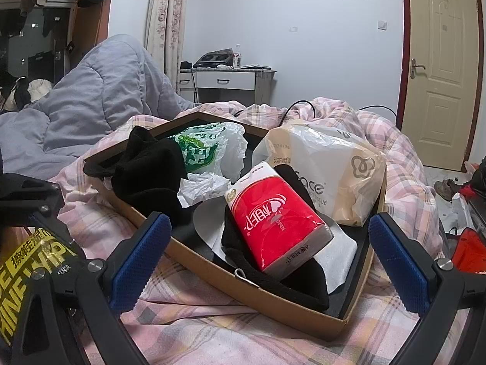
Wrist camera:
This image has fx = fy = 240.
**Question:** What width must the gripper clear to close on the red tissue pack at pixel [283, 231]?
(A) 29 mm (B) 10 mm (C) 17 mm (D) 49 mm
**Answer:** (D) 49 mm

**Question:** The grey quilt at pixel [118, 83] or the black garment at pixel [304, 287]: which one is farther away from the camera?
(A) the grey quilt (B) the black garment
**Answer:** (A) the grey quilt

